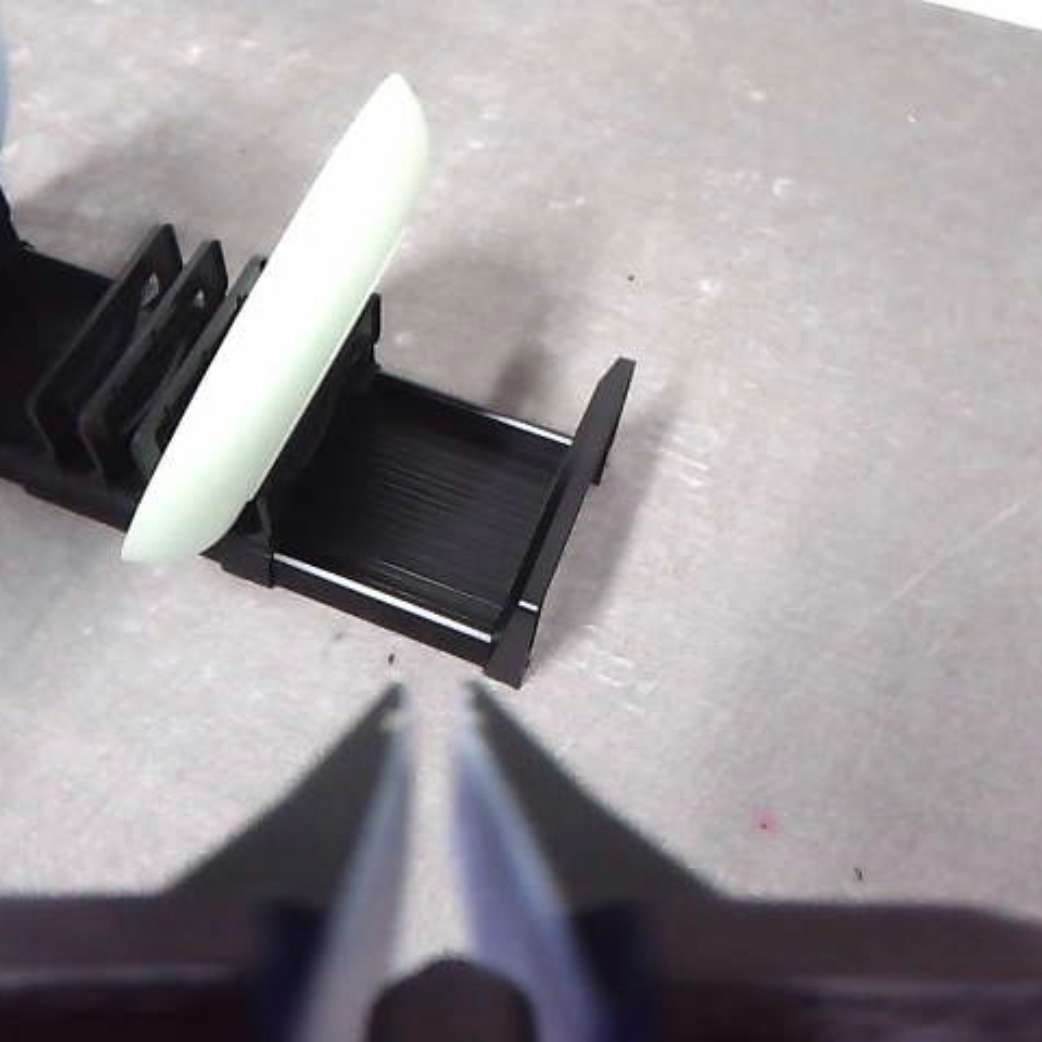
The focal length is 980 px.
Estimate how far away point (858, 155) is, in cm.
55.2
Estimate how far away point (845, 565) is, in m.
0.432
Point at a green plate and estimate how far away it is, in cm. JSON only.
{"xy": [285, 324], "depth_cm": 27.0}
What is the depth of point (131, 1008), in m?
0.053
